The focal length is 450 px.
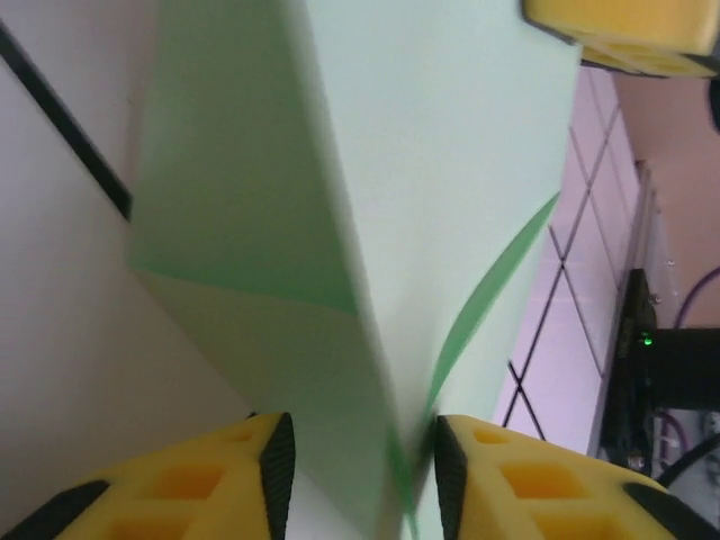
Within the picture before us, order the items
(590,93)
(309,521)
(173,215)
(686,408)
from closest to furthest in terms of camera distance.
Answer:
(173,215) → (309,521) → (686,408) → (590,93)

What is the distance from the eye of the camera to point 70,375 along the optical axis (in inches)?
3.03

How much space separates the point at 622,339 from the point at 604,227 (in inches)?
3.56

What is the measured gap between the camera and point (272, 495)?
7.9 cm

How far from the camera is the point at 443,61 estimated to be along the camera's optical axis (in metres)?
0.077

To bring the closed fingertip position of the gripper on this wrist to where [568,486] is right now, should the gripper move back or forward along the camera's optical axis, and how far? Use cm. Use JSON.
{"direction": "back", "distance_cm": 2.6}

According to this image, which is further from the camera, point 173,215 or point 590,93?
point 590,93

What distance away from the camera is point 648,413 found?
0.328 metres

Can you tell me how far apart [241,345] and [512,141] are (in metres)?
0.074

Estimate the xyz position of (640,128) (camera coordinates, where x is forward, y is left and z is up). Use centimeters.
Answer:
(53.5, -34.3, 17.5)

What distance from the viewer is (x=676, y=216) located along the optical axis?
0.576 m

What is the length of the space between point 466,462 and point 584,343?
25.5cm

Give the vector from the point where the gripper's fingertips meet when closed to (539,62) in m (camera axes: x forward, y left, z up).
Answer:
(0.006, -0.039, 0.081)

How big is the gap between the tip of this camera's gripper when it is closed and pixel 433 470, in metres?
0.020

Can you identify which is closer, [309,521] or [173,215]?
[173,215]

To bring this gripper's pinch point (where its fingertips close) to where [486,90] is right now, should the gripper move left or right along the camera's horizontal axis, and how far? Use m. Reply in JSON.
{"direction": "right", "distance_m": 0.024}

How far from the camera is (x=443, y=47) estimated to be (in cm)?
7.6

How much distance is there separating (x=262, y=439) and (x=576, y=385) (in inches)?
9.71

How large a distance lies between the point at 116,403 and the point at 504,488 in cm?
6.9

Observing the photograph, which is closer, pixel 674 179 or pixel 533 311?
pixel 533 311

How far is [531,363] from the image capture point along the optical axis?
22.3cm

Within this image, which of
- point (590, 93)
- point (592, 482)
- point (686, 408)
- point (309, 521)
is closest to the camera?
point (592, 482)

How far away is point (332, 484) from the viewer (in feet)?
0.353

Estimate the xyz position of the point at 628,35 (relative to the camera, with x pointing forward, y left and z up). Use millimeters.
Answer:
(88, -54, 48)

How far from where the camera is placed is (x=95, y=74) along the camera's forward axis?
85 millimetres

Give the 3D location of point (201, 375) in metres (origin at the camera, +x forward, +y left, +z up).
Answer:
(0.095, 0.033, -0.022)

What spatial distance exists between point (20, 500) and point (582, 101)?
1.328ft
